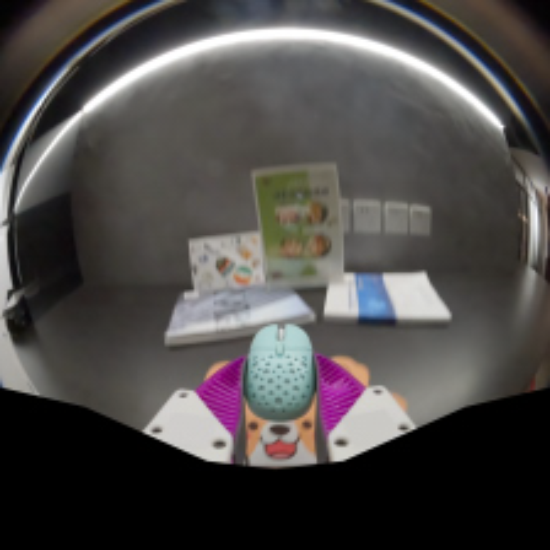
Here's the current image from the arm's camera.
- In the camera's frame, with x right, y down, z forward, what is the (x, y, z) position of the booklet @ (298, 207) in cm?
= 5.6, -16.5, 51.0
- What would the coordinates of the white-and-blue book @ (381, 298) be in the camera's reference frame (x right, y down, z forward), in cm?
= 24.4, 5.5, 45.0
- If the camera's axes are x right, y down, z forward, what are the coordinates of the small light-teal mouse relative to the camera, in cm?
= 0.2, 5.8, 11.2
